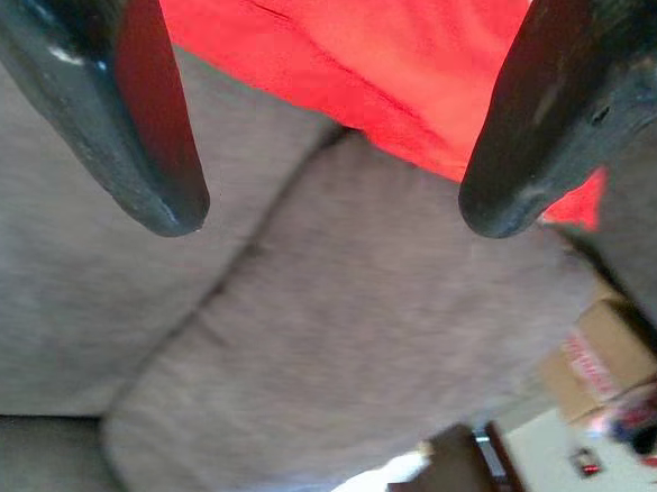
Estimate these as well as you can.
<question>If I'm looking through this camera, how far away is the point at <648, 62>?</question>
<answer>52 mm</answer>
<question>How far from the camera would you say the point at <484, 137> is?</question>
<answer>95 mm</answer>
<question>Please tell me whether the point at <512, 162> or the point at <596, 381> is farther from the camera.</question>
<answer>The point at <596, 381></answer>
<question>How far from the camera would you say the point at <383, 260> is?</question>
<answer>318 mm</answer>
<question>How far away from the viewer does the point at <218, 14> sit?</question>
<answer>211 mm</answer>
